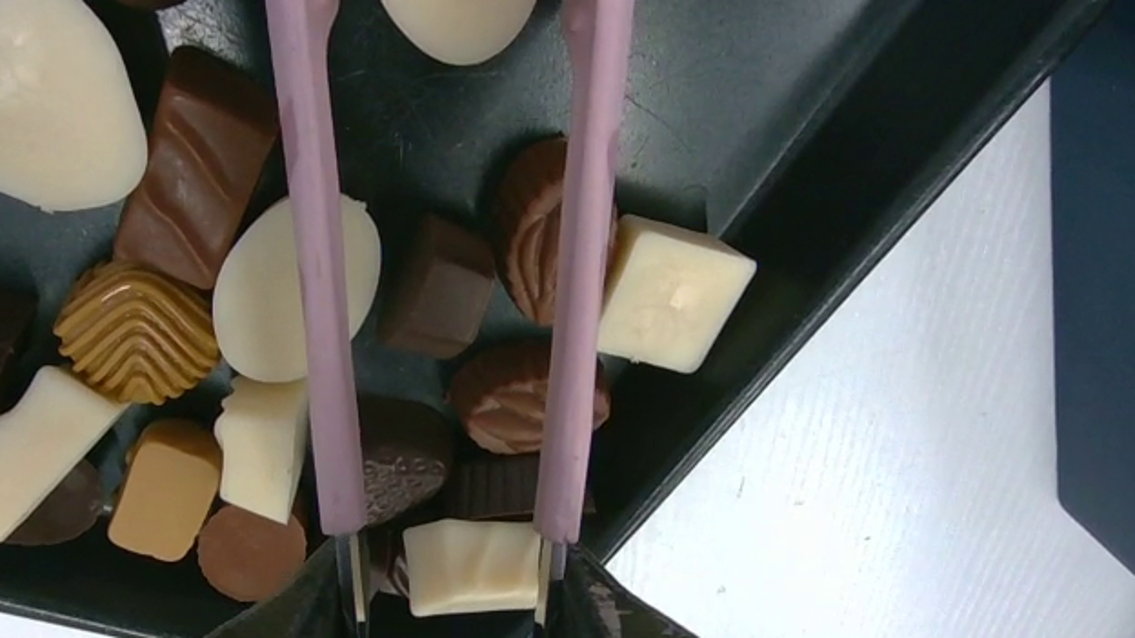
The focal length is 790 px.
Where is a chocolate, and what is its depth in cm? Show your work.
Position in the image: (217, 115)
Edges: (165, 271), (233, 67)
Span in the image = √((233 - 165)² + (271 - 67)²) = 215 px
Real span ≈ 3.7 cm
Distance from the camera = focal length · real span / span in the image = 790 · 3.7 / 215 = 13.6 cm
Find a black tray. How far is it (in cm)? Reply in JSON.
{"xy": [817, 104], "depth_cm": 15.3}
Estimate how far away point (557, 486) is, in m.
0.120
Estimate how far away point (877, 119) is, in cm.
14.7
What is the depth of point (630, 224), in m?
0.150
